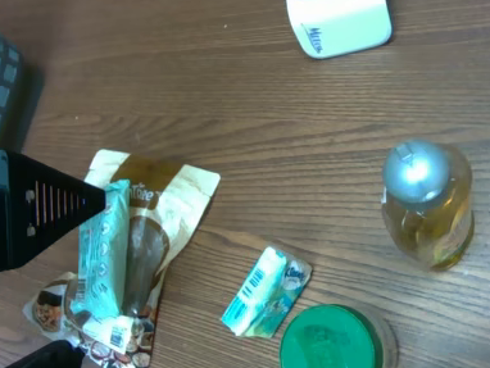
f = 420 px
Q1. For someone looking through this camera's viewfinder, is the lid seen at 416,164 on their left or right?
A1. right

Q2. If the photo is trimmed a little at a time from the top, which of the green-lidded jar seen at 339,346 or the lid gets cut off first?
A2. the lid

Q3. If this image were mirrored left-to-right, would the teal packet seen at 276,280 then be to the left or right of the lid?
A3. right

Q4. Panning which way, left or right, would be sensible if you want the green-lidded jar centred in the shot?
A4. right

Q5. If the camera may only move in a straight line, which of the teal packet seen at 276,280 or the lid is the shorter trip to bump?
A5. the lid

